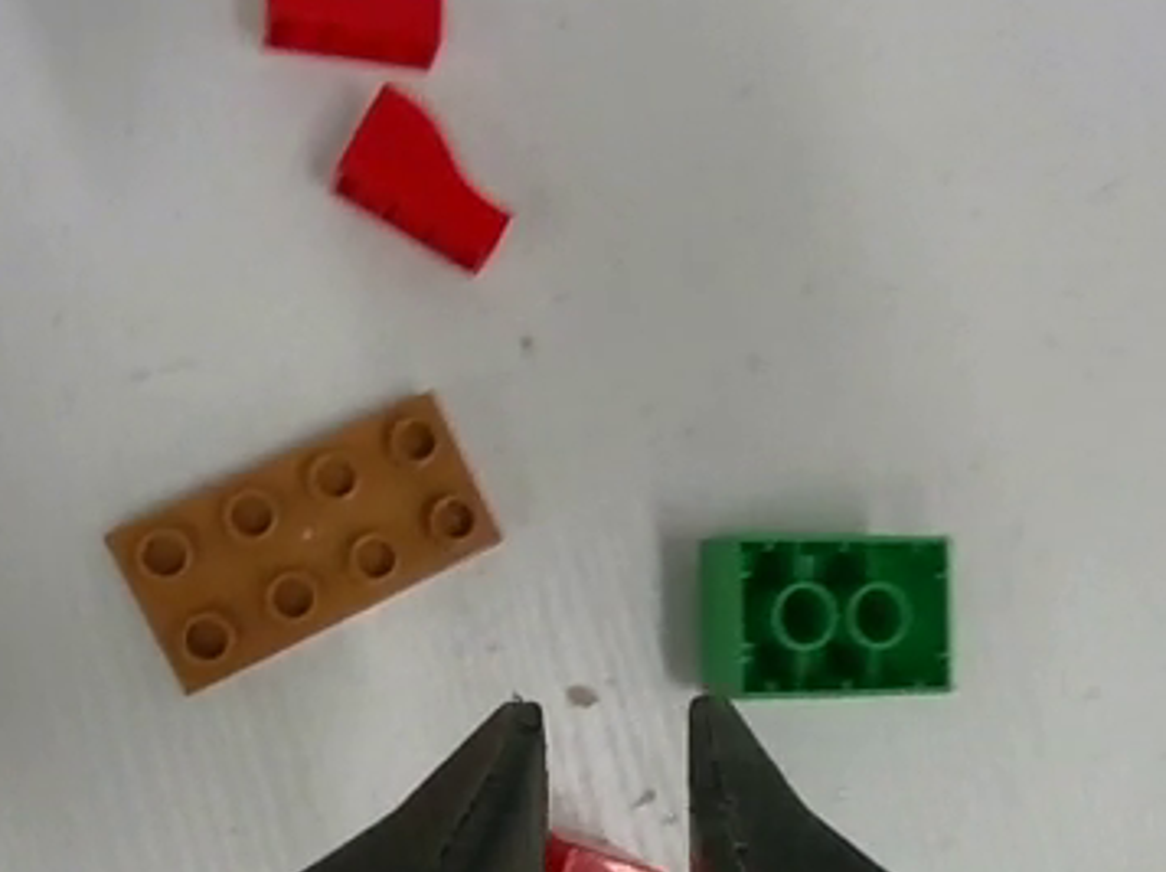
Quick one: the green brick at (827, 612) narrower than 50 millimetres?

Yes.

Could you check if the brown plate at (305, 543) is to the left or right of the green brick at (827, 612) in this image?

Left.

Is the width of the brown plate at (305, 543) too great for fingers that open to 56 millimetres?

No.

